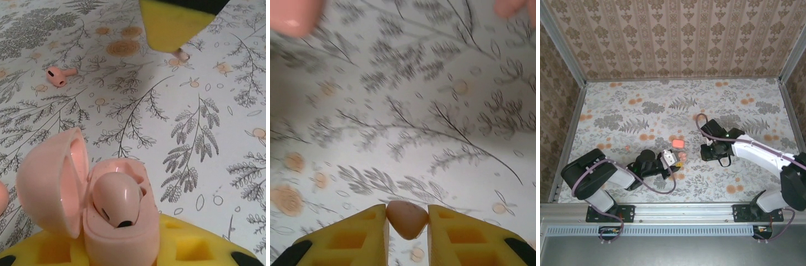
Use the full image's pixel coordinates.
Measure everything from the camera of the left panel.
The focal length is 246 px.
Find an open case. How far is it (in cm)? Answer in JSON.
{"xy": [94, 206], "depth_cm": 6.8}
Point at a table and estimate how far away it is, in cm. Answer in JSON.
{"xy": [241, 142], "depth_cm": 17.9}
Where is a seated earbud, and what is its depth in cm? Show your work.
Location: (118, 199)
Edge pixels: (110, 224), (122, 172)
Size in the image = √((122 − 110)² + (224 − 172)²) = 53 px
Real size ≈ 1.4 cm
Depth = focal length × real size ÷ size in the image = 246 × 1.4 ÷ 53 = 6.5 cm
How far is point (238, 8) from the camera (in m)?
0.328
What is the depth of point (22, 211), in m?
0.158
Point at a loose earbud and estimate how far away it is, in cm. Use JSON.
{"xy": [57, 76], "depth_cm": 24.0}
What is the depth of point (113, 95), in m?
0.229
